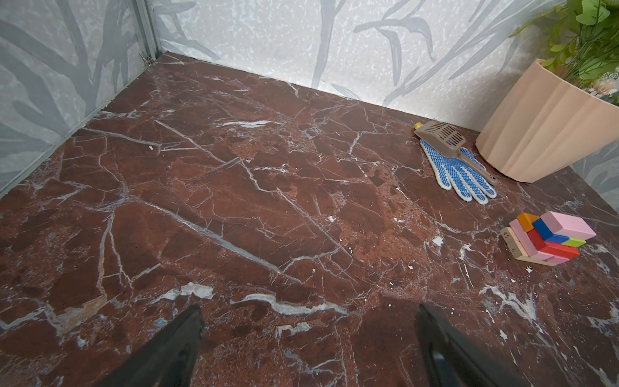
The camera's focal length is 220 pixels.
[request] What's the distance from my viewpoint to the surface at (418, 213)? Answer in a sentence.
[reply] I'd estimate 0.365 m.
[request] In the actual world, the surface at (243, 249) is how far from the surface at (180, 287)? Answer in a sentence.
[reply] My estimate is 0.071 m.
[request] Check whether the surface at (228, 114) lies at a greater depth than the surface at (243, 249).
[reply] yes
